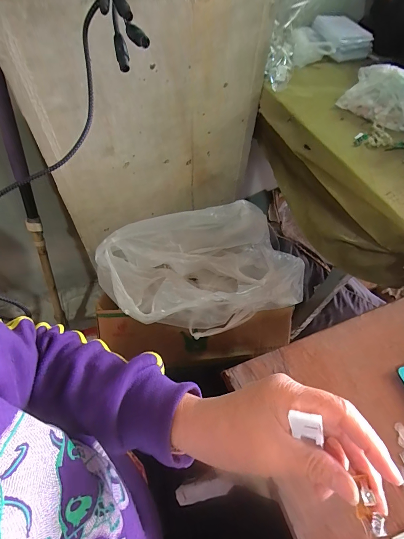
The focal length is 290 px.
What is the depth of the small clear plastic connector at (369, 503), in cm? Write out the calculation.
Edge pixels: (353, 476), (382, 538)
True span ~ 4.0 cm
Span in pixels = sqrt((382 - 353)**2 + (538 - 476)**2) = 68 px
Depth = focal length * true span / span in pixels = 290 * 4.0 / 68 = 17.1 cm
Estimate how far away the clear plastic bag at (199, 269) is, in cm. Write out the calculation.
Edge pixels: (107, 295), (298, 258)
True span ~ 39.0 cm
Span in pixels = sqrt((298 - 107)**2 + (295 - 258)**2) = 195 px
Depth = focal length * true span / span in pixels = 290 * 39.0 / 195 = 58.0 cm
